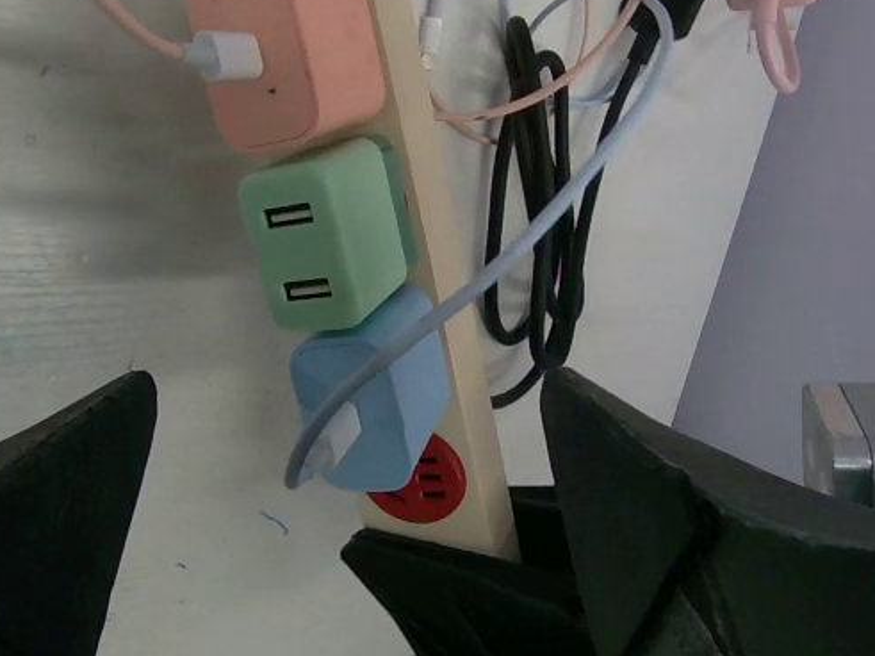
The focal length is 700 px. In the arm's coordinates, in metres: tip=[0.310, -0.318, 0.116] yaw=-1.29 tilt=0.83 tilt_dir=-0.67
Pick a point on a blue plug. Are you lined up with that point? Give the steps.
Blue plug: at (367, 401)
Spot straight below the gripper: (280, 335)
Offset right in the image ≈ 0.012 m
Offset up in the image ≈ -0.016 m
Image right, in the arm's axes = (cos(yaw), sin(yaw)) = (cos(-1.29), sin(-1.29)) = (0.277, -0.961)
Image up, in the arm's axes = (-sin(yaw), cos(yaw)) = (0.961, 0.277)
Move = offset right * image right + offset up * image up = 0.012 * (0.277, -0.961) + (-0.016) * (0.961, 0.277) = (-0.012, -0.016) m
New position = tip + move = (0.310, -0.318) + (-0.012, -0.016) = (0.298, -0.334) m
Length of the move = sqrt((-0.012)^2 + (-0.016)^2) = 0.02000 m
Lined up (within 0.02 m)? 0.02000 >= 0.02, so no
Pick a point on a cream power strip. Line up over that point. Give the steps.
Cream power strip: at (425, 170)
Spot straight below the gripper: (280, 335)
Offset right in the image ≈ 0.053 m
Offset up in the image ≈ 0.029 m
Image right, in the arm's axes = (cos(yaw), sin(yaw)) = (cos(-1.29), sin(-1.29)) = (0.277, -0.961)
Image up, in the arm's axes = (-sin(yaw), cos(yaw)) = (0.961, 0.277)
Move = offset right * image right + offset up * image up = 0.053 * (0.277, -0.961) + 0.029 * (0.961, 0.277) = (0.043, -0.043) m
New position = tip + move = (0.310, -0.318) + (0.043, -0.043) = (0.353, -0.361) m
Length of the move = sqrt(0.043^2 + (-0.043)^2) = 0.061 m
Lined up already (within 0.02 m)? 0.061 >= 0.02, so no
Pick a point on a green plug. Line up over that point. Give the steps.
Green plug: at (327, 232)
Spot straight below the gripper: (280, 335)
Offset right in the image ≈ 0.007 m
Offset up in the image ≈ 0.027 m
Image right, in the arm's axes = (cos(yaw), sin(yaw)) = (cos(-1.29), sin(-1.29)) = (0.277, -0.961)
Image up, in the arm's axes = (-sin(yaw), cos(yaw)) = (0.961, 0.277)
Move = offset right * image right + offset up * image up = 0.007 * (0.277, -0.961) + 0.027 * (0.961, 0.277) = (0.028, 0.001) m
New position = tip + move = (0.310, -0.318) + (0.028, 0.001) = (0.338, -0.317) m
Length of the move = sqrt(0.028^2 + 0.001^2) = 0.028 m
Lined up already (within 0.02 m)? 0.028 >= 0.02, so no
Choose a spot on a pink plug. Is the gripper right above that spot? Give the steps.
Pink plug: at (284, 49)
Spot straight below the gripper: (280, 335)
Offset right in the image ≈ 0.006 m
Offset up in the image ≈ 0.065 m
Image right, in the arm's axes = (cos(yaw), sin(yaw)) = (cos(-1.29), sin(-1.29)) = (0.277, -0.961)
Image up, in the arm's axes = (-sin(yaw), cos(yaw)) = (0.961, 0.277)
Move = offset right * image right + offset up * image up = 0.006 * (0.277, -0.961) + 0.065 * (0.961, 0.277) = (0.064, 0.012) m
New position = tip + move = (0.310, -0.318) + (0.064, 0.012) = (0.374, -0.306) m
Length of the move = sqrt(0.064^2 + 0.012^2) = 0.065 m
Lined up (within 0.02 m)? 0.065 >= 0.02, so no
